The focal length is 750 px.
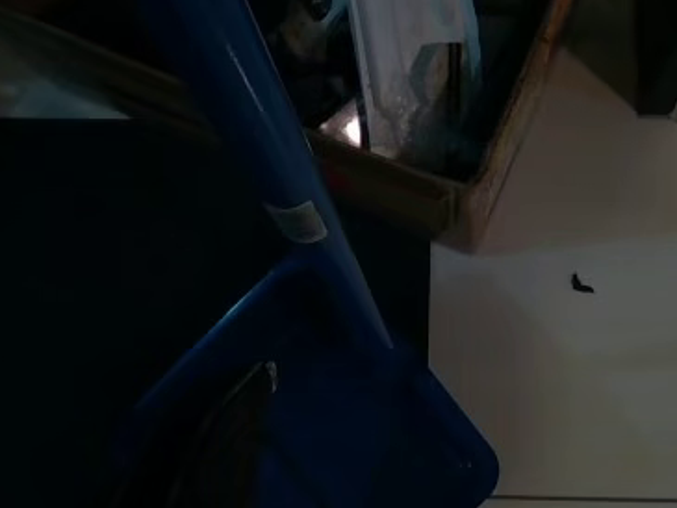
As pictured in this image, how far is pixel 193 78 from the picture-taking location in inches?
5.70

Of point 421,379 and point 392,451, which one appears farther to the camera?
point 392,451

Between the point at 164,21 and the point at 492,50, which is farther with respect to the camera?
the point at 492,50

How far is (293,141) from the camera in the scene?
0.596 ft

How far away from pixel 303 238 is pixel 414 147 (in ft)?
1.251

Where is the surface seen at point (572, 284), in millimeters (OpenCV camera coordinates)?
(210, 27, 651)

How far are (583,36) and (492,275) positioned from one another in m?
0.260

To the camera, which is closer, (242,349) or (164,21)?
(164,21)

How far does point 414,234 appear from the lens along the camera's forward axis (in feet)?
2.212

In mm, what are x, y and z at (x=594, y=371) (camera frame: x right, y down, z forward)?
(224, 104, 632)

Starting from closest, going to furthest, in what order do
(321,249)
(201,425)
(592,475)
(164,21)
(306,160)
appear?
(201,425)
(164,21)
(306,160)
(321,249)
(592,475)

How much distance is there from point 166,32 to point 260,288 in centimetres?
44.7

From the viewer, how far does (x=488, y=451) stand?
0.518 metres

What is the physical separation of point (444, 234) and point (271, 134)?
0.478m

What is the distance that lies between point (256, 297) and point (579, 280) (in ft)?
0.944

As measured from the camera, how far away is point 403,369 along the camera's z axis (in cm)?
53.6

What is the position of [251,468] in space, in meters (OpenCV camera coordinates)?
(-0.012, 0.030, 0.106)

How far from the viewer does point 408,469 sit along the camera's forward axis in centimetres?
61.4

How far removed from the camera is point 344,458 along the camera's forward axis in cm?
62.8

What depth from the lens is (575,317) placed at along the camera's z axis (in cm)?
64.4

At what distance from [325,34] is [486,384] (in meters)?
0.328

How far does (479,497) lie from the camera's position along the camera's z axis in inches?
21.73

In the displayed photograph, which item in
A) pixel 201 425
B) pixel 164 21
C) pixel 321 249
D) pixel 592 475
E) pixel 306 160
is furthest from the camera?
pixel 592 475
